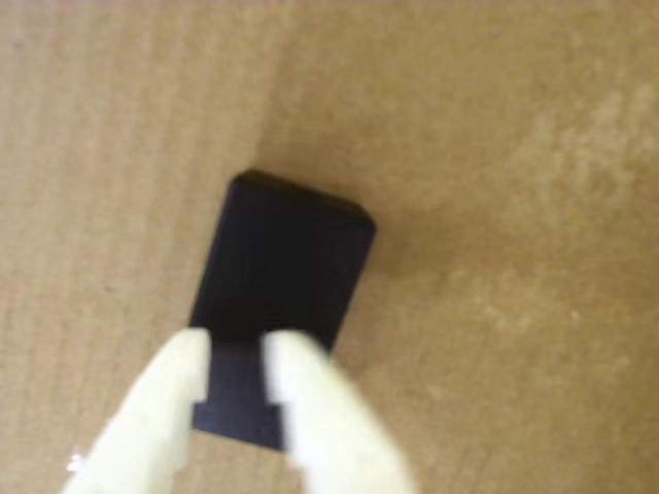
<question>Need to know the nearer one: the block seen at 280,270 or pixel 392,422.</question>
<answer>block seen at 280,270</answer>
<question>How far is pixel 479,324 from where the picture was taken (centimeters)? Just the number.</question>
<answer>16.5</answer>
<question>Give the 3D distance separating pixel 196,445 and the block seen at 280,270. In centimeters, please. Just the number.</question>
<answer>4.6</answer>
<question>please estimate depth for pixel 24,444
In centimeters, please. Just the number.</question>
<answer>16.3</answer>
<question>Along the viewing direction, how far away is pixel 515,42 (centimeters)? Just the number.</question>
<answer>15.7</answer>
